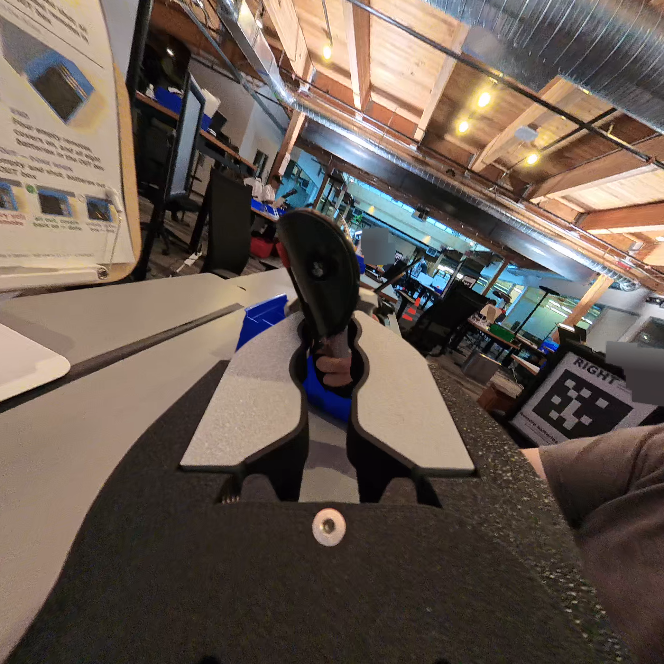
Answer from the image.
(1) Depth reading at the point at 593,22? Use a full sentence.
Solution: The point at 593,22 sits 1.633 metres from the camera.
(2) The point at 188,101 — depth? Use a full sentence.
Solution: The point at 188,101 sits 0.729 metres from the camera.
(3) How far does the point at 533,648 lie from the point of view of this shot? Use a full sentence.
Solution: The point at 533,648 sits 0.038 metres from the camera.
